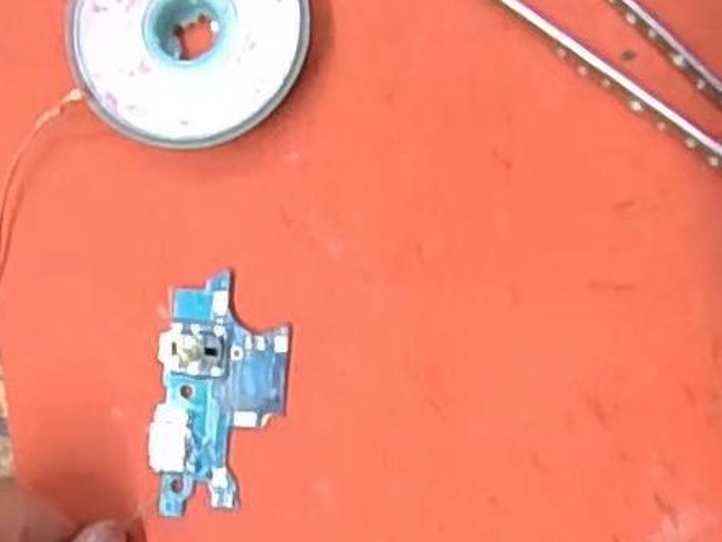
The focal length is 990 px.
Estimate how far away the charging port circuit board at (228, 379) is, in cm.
18.9
